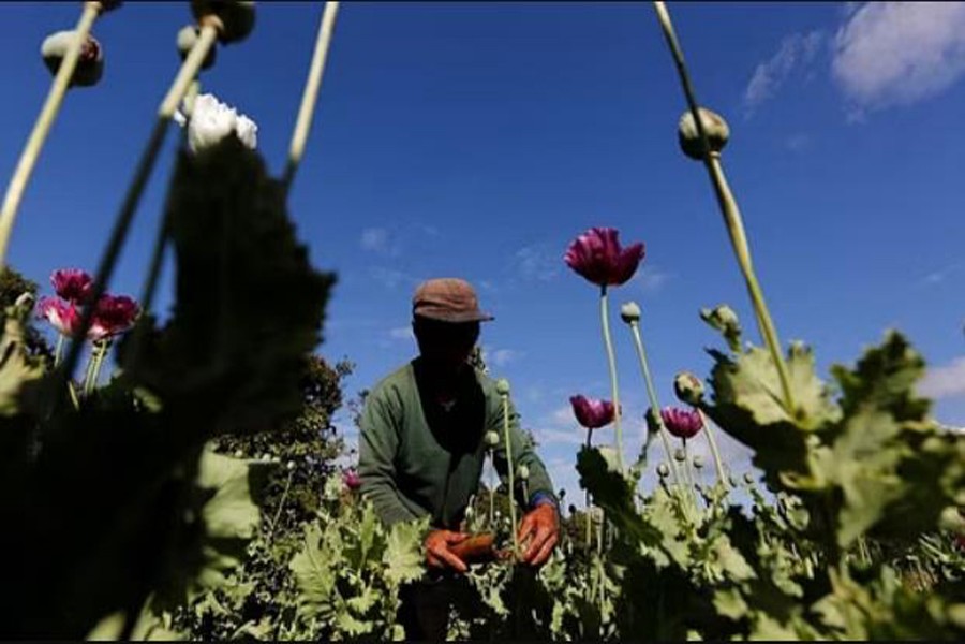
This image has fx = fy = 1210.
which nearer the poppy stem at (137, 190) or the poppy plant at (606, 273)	the poppy stem
